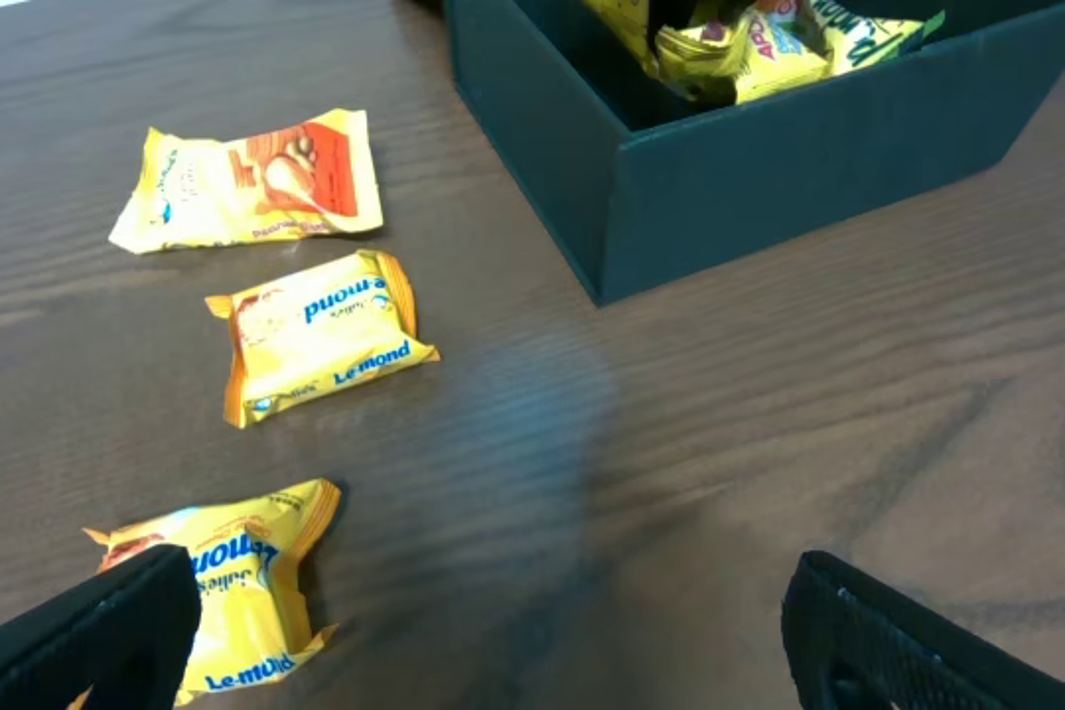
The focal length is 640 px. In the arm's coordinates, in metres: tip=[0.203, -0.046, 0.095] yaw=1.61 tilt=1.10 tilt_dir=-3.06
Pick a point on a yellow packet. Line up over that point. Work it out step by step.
Yellow packet: at (277, 186)
Spot straight below the gripper: (510, 702)
Error right in the picture ≈ -0.098 m
Error up in the picture ≈ 0.197 m
Picture right, in the arm's axes = (cos(yaw), sin(yaw)) = (cos(1.61), sin(1.61)) = (-0.039, 0.999)
Picture up, in the arm's axes = (-sin(yaw), cos(yaw)) = (-0.999, -0.039)
Move = error right × picture right + error up × picture up = -0.098 × (-0.039, 0.999) + 0.197 × (-0.999, -0.039) = (-0.193, -0.106) m
Target = tip + move = (0.203, -0.046) + (-0.193, -0.106) = (0.010, -0.152) m
Distance to move = √((-0.193)² + (-0.106)²) = 0.220 m
Lined up already (within 0.02 m)? 0.220 ≥ 0.02, so no
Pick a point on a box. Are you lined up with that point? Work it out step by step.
Box: at (667, 188)
Spot straight below the gripper: (510, 702)
Error right in the picture ≈ 0.059 m
Error up in the picture ≈ 0.149 m
Picture right, in the arm's axes = (cos(yaw), sin(yaw)) = (cos(1.61), sin(1.61)) = (-0.039, 0.999)
Picture up, in the arm's axes = (-sin(yaw), cos(yaw)) = (-0.999, -0.039)
Move = error right × picture right + error up × picture up = 0.059 × (-0.039, 0.999) + 0.149 × (-0.999, -0.039) = (-0.151, 0.053) m
Target = tip + move = (0.203, -0.046) + (-0.151, 0.053) = (0.052, 0.007) m
Distance to move = √((-0.151)² + 0.053²) = 0.160 m
Lined up (within 0.02 m)? 0.160 ≥ 0.02, so no
